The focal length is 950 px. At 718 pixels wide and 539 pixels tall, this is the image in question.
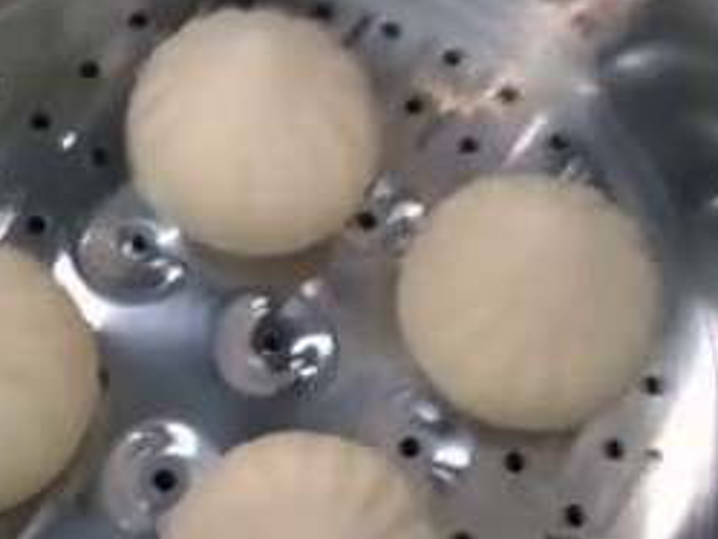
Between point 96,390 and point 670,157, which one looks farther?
point 670,157

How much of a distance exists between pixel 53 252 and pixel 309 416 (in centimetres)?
9.3

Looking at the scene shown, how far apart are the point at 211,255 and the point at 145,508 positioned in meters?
0.079

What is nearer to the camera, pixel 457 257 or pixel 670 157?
pixel 457 257

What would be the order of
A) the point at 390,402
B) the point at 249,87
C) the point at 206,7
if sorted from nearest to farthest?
the point at 249,87, the point at 390,402, the point at 206,7

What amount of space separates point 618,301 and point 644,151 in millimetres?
65

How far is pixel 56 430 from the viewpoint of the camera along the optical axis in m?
0.243

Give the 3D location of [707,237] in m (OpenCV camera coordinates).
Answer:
(0.100, -0.009, 0.281)

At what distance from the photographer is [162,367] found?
277mm

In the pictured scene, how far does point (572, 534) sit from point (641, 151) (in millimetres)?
117

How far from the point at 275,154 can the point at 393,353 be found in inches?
2.95

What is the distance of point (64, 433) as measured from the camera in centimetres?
24.6

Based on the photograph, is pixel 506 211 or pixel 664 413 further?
pixel 664 413

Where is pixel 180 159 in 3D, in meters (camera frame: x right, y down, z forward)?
(-0.047, -0.029, 0.251)

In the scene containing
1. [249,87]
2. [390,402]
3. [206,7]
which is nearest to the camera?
[249,87]

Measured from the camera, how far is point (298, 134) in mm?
251

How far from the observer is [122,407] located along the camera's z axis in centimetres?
27.1

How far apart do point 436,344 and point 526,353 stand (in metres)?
0.024

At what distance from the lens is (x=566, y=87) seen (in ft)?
1.020

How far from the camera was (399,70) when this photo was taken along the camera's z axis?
32.2 cm

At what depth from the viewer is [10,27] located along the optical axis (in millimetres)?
309

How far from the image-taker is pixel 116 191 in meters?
0.295

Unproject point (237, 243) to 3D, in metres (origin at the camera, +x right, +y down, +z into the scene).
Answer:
(-0.034, -0.007, 0.262)
